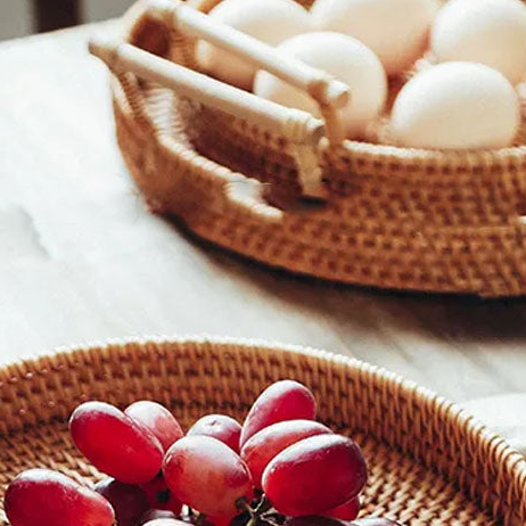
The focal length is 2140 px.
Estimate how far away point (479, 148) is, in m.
0.873
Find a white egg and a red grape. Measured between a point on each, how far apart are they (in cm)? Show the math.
White egg: pixel (455, 108), depth ≈ 86.7 cm
Red grape: pixel (57, 510), depth ≈ 64.1 cm
Difference across the image ≈ 21.2 cm
Depth difference = 86.7 - 64.1 = 22.6 cm
Total distance = √(difference across the image² + depth difference²) = √(21.2² + 22.6²) = 31.0 cm
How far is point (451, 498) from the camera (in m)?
0.740
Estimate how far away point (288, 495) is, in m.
0.635
